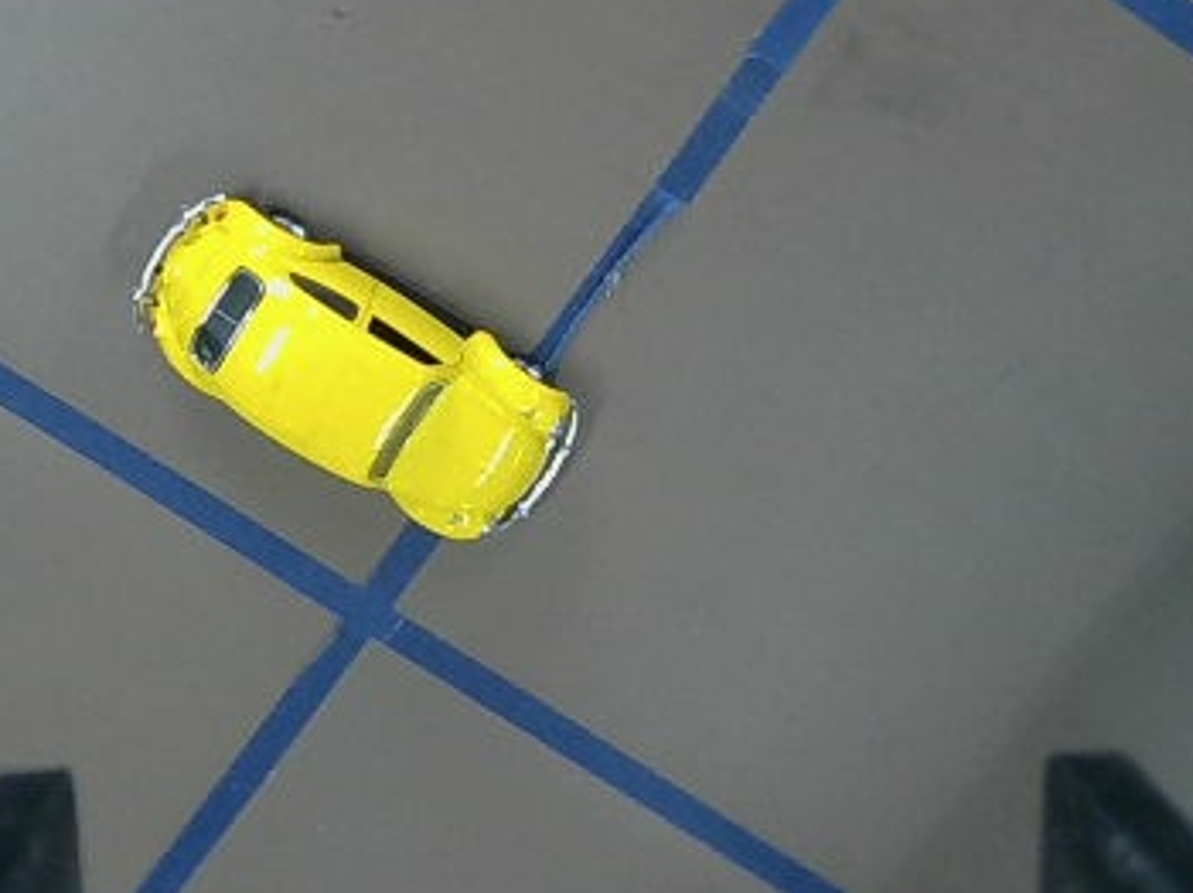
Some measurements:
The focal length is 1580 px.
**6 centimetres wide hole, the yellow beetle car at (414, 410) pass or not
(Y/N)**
Y

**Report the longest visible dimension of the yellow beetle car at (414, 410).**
11.2 centimetres

